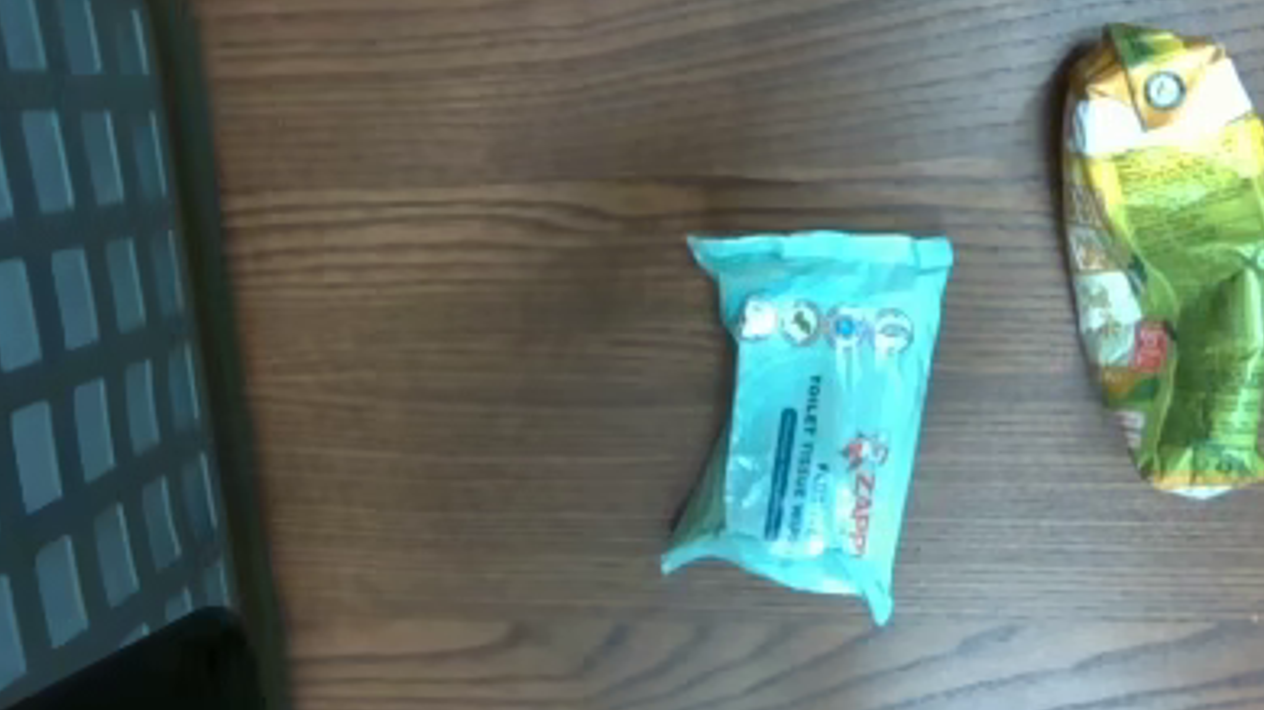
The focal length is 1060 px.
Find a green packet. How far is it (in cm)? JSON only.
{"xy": [1168, 150], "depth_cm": 29.2}
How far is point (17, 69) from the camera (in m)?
0.26
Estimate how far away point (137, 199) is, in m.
0.31
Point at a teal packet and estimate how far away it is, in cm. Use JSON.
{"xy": [831, 296], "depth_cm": 34.1}
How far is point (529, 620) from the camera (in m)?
0.39
